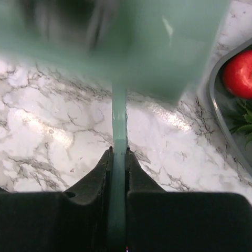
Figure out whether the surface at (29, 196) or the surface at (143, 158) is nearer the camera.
the surface at (29, 196)
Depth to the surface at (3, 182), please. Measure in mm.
408 millimeters
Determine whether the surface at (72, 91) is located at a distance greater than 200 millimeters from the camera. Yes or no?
yes
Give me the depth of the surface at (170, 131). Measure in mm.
396 millimeters
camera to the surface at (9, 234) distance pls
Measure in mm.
29 millimeters
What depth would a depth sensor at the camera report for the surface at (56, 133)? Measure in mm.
397 millimeters
